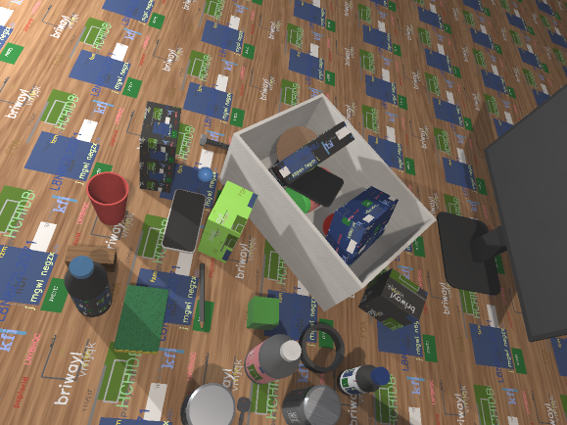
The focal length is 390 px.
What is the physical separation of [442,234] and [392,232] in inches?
7.50

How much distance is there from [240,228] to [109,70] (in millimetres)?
563

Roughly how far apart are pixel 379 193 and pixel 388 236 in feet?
0.52

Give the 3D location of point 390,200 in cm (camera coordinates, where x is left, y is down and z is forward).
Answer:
(-22.6, -2.5, 81.2)

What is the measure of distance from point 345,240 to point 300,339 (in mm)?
223

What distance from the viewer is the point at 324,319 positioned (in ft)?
2.67

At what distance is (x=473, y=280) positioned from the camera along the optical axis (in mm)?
982

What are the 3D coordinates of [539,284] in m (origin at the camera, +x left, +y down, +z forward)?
(-0.541, 0.152, 0.801)

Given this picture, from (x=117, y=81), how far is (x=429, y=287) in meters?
0.90

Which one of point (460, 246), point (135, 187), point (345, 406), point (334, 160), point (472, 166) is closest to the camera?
point (345, 406)

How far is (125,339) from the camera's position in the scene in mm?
652

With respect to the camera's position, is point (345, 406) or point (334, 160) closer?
point (345, 406)

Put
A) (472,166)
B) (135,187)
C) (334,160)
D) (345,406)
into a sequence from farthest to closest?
1. (472,166)
2. (334,160)
3. (135,187)
4. (345,406)

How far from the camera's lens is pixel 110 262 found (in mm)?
690

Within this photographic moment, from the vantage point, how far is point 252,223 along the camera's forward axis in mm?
868

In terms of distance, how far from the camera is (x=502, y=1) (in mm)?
1860

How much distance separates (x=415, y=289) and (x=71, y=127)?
31.80 inches

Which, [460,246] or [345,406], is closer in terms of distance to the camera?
[345,406]

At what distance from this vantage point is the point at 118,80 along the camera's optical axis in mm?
934

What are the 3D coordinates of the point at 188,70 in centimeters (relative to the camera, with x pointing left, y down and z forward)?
(24.7, -36.8, 101.8)

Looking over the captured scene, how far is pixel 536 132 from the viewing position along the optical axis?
2.935 feet

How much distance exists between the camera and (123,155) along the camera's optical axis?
0.85 meters
